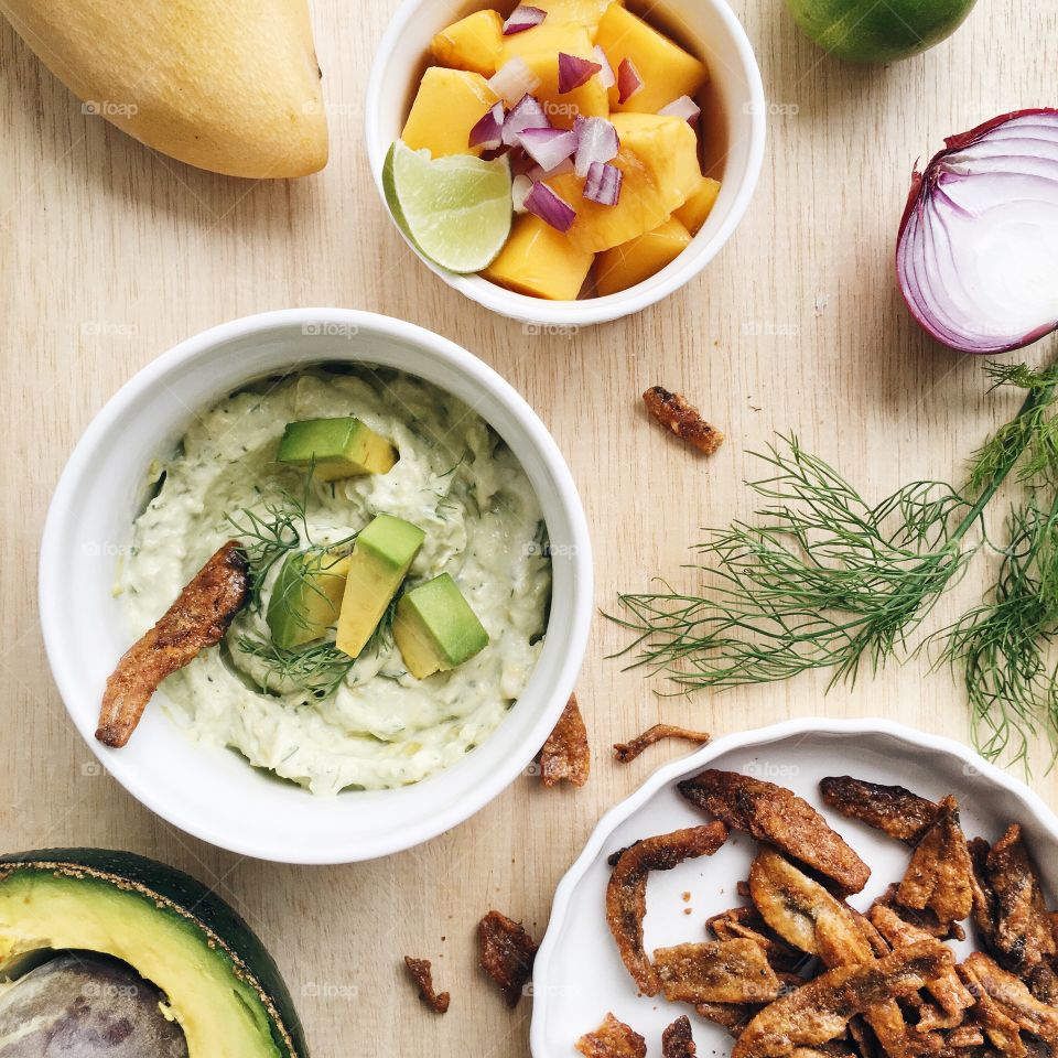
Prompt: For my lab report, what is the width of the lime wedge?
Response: 1.3 inches

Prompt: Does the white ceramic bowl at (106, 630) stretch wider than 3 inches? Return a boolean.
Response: True

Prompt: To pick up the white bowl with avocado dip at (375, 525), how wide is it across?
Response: 5.7 inches

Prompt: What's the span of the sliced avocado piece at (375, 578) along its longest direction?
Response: 1.5 inches

